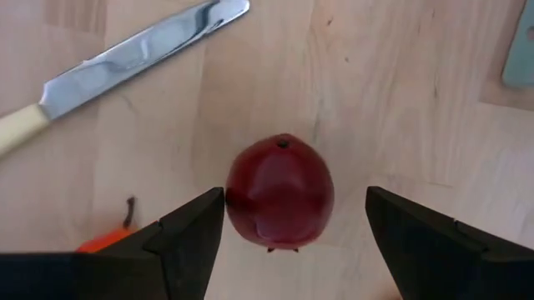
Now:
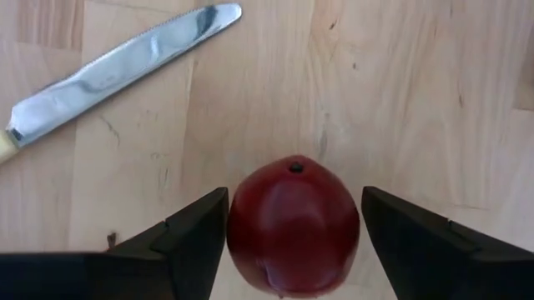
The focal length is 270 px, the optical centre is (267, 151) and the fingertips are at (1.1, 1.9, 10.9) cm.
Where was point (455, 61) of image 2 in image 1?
[434, 58]
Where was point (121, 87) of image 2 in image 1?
[139, 69]
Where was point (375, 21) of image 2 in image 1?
[366, 20]
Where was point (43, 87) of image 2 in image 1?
[72, 66]
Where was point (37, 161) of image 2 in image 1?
[66, 132]
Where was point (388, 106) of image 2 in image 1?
[374, 95]
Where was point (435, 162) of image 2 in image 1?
[411, 145]
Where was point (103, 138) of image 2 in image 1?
[123, 114]
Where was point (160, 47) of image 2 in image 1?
[176, 35]
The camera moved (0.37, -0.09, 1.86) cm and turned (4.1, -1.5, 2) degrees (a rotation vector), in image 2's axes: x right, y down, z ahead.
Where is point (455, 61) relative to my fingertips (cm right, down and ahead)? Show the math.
Same point in image 1: (434, 58)
Lens distortion: small
With the camera's turn undone = (434, 58) rotated by (-4.1, 1.5, -2) degrees = (437, 72)
Parallax in x = 437 - 455 = -18 px
Pixels from centre = 437 - 267 = 170 px
Depth = (focal length * move right - pixels from centre * move ahead) / parallax = (270 * 0.37 - 170 * 1.86) / (-18) = (99.9 - 316.2) / (-18) = -216.3 / (-18) = 12.0 cm
Right of the camera: about 8.5 cm
Down from the camera: about -4.1 cm
From the fingertips = (right, down, depth) - fingertips = (8.5, -4.1, 12.0) - (1.1, 1.9, 10.9) = (7.4, -6.0, 1.1) cm
Between the fingers? no
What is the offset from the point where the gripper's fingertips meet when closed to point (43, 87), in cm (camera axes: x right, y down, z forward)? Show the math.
Same point in image 1: (72, 66)
Lens distortion: small
With the camera's turn undone = (72, 66) rotated by (-4.1, 1.5, -2) degrees = (84, 95)
Parallax in x = 84 - 43 = 41 px
Pixels from centre = 84 - 267 = -183 px
Depth = (focal length * move right - pixels from centre * move ahead) / parallax = (270 * 0.37 - (-183) * 1.86) / 41 = (99.9 - (-340.38)) / 41 = 440.28 / 41 = 10.7 cm
Right of the camera = (x - centre x) * depth / focal length = (43 - 267) * 10.7 / 270 = -8.9 cm
Down from the camera = (y - centre y) * depth / focal length = (87 - 151) * 10.7 / 270 = -2.5 cm
From the fingertips = (right, down, depth) - fingertips = (-8.9, -2.5, 10.7) - (1.1, 1.9, 10.9) = (-10.0, -4.4, -0.2) cm
Between the fingers? no
